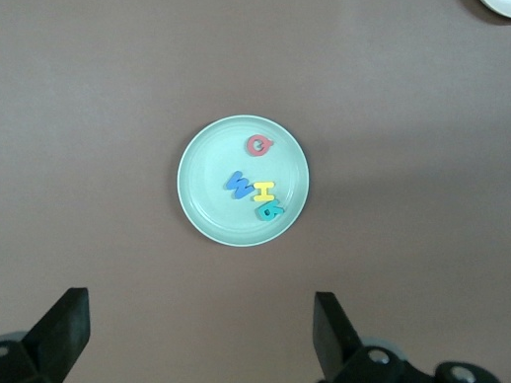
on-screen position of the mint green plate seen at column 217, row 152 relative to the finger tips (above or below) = above
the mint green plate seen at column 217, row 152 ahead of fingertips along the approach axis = 0.429 m
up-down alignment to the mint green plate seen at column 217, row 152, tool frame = up by 0.046 m
